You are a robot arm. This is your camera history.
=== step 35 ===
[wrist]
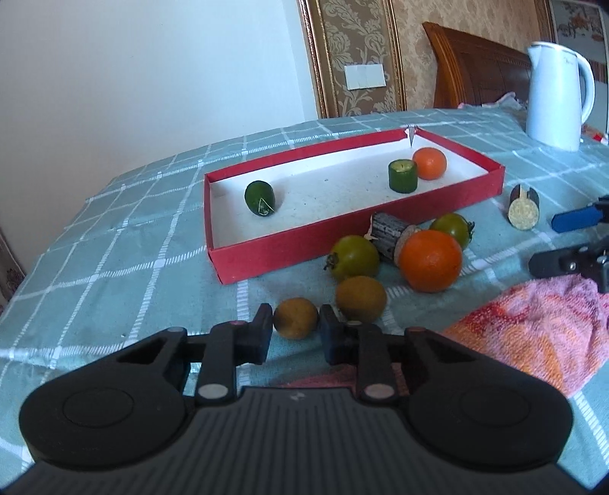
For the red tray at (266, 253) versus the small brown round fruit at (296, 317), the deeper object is the red tray.
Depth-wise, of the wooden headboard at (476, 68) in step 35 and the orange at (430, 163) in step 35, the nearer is the orange.
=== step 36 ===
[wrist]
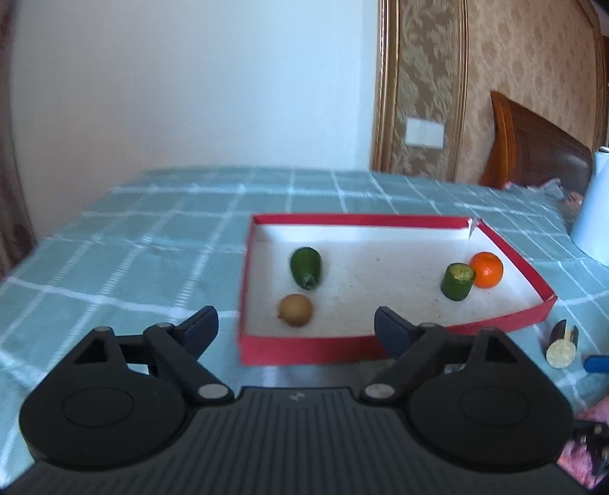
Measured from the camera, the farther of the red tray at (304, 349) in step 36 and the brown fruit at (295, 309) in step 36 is the brown fruit.
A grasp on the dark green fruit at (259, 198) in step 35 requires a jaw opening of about 31 millimeters.
